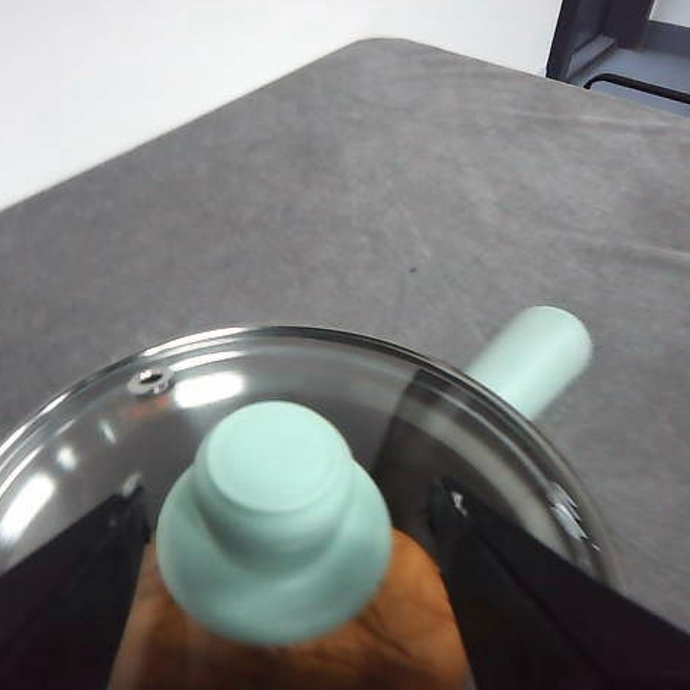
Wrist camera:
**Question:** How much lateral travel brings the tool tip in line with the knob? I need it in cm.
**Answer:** 0.4 centimeters to the left

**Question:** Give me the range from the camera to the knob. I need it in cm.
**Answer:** 11.6 centimeters

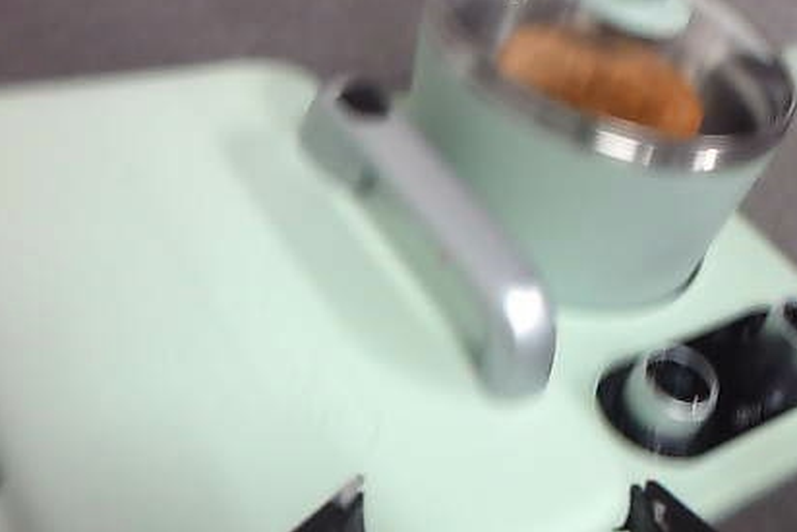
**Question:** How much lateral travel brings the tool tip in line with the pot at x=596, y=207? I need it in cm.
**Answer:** 3.5 centimeters to the right

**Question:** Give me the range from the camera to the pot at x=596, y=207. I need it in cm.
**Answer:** 32.9 centimeters

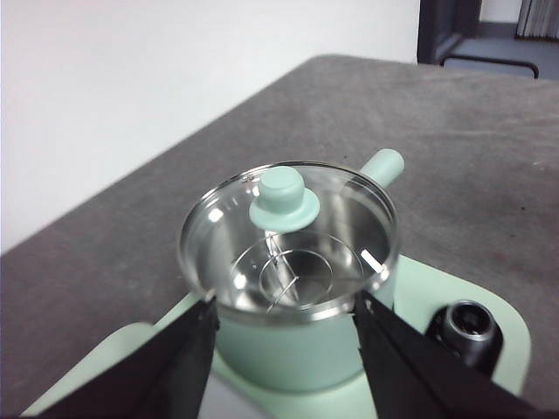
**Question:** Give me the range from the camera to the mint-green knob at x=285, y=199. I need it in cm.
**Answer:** 25.5 centimeters

